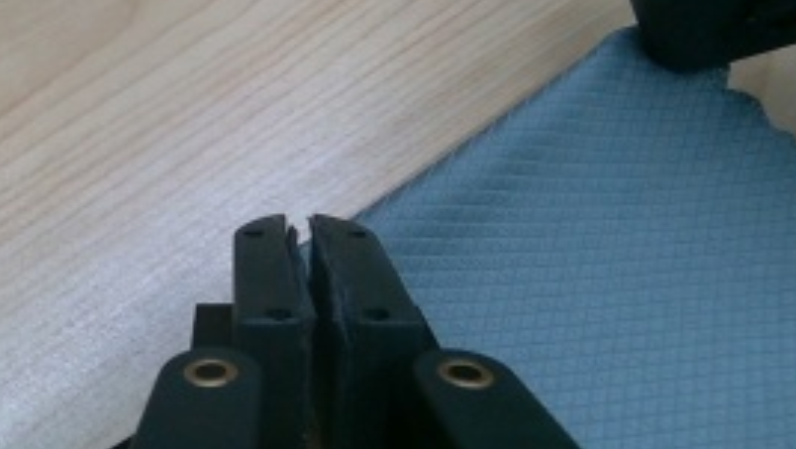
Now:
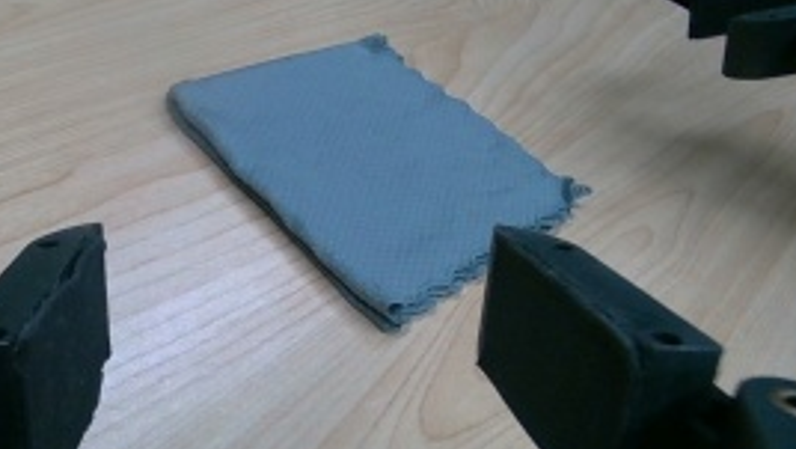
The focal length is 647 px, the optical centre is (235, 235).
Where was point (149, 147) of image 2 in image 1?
hidden
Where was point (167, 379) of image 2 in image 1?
out of view
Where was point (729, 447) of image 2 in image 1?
on the gripper
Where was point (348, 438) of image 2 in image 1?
out of view
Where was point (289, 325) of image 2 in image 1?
out of view
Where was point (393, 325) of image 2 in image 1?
out of view
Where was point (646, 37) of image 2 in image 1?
out of view
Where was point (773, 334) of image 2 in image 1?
out of view
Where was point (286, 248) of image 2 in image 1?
out of view
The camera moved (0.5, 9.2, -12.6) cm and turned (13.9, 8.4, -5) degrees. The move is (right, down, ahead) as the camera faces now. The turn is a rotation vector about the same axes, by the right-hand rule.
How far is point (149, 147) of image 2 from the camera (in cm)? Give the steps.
Same point in image 1: hidden, so can't triangulate
Depth ≈ 22.6 cm
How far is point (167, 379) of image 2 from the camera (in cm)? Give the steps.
Same point in image 1: out of view, so can't triangulate
Depth ≈ 16.7 cm
